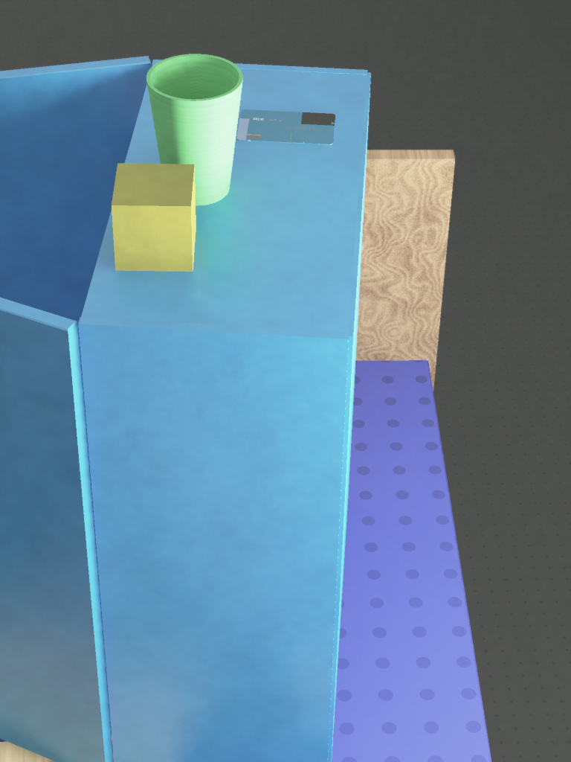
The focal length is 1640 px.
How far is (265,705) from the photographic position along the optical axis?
150.6cm

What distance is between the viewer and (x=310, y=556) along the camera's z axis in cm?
138.0

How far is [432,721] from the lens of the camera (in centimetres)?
165.2

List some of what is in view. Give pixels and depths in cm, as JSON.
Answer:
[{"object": "card", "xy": [286, 127], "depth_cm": 147.1}, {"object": "cube", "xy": [154, 217], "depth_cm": 126.5}]

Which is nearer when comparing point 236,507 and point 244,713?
point 236,507

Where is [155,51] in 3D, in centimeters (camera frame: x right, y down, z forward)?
(-33.6, -85.2, 423.8)

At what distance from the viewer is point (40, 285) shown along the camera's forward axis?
169.1 cm

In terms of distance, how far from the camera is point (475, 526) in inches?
113.90

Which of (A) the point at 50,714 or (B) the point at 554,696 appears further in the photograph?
(B) the point at 554,696

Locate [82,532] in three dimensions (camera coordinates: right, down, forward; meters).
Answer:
(-0.170, 0.127, 1.371)

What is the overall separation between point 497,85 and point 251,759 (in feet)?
9.369

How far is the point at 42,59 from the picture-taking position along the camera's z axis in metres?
4.198

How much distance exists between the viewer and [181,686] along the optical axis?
1.498 metres

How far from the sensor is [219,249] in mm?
1321

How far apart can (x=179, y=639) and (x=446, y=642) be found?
38.6 cm

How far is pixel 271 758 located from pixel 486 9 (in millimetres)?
3256

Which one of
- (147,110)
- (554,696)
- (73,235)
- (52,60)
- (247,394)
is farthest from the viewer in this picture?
(52,60)

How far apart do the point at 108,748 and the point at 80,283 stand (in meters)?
0.476
